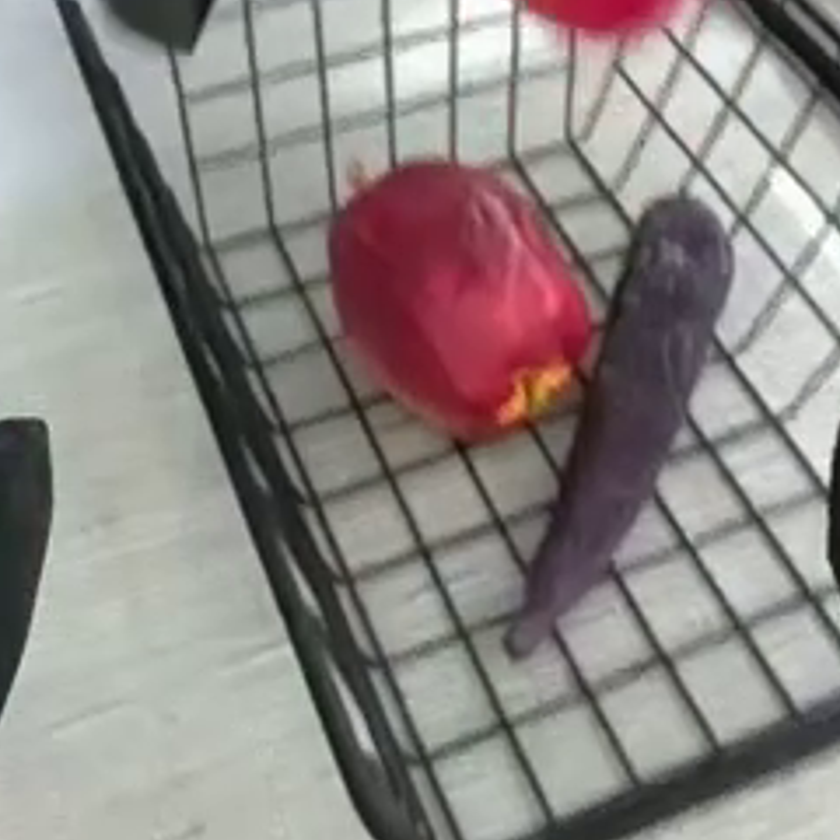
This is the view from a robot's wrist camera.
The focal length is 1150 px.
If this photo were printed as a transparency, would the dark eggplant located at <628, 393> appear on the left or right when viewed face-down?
left
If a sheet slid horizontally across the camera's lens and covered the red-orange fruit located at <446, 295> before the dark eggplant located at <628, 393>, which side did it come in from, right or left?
left
